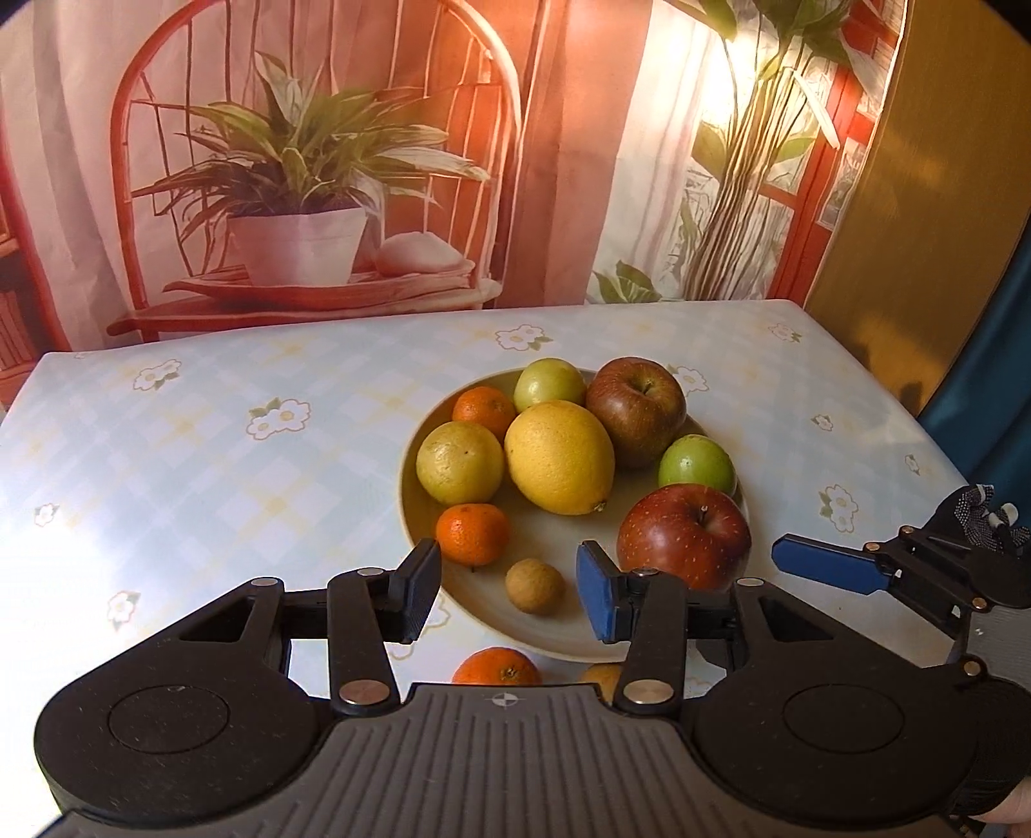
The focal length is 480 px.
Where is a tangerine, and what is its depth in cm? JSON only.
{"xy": [497, 668], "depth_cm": 17.8}
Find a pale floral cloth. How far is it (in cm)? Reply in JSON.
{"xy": [194, 452], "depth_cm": 26.9}
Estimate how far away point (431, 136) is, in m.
0.38
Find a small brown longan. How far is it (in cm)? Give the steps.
Location: (535, 587)
Endpoints: (523, 612), (546, 563)
Size in the image = √((546 - 523)² + (612 - 563)²) = 54 px
Actual size ≈ 2.5 cm
Depth = focal length · actual size / size in the image = 480 · 2.5 / 54 = 22.2 cm
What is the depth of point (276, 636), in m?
0.08
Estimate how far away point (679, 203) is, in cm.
48.9
